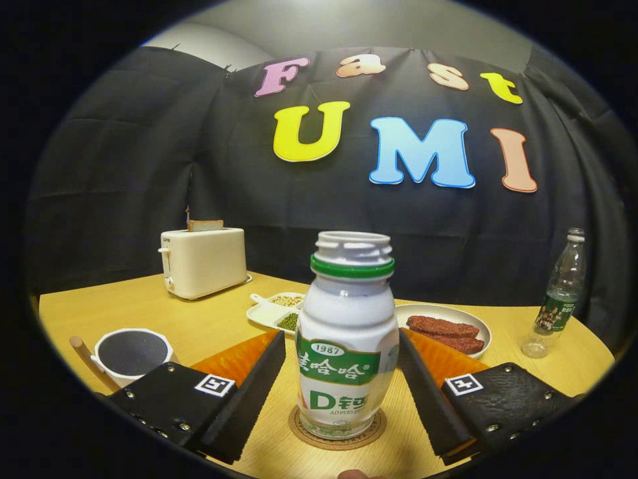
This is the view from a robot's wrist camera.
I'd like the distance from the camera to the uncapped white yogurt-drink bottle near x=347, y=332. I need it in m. It's about 0.092 meters away.
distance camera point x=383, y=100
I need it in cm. Depth: 58.7 centimeters.
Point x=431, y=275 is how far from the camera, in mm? Close to 572 millimeters.
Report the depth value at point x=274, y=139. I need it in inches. Point x=274, y=139 sits about 28.8 inches away.
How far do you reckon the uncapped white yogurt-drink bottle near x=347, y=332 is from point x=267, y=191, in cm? About 72.0 centimeters apart.
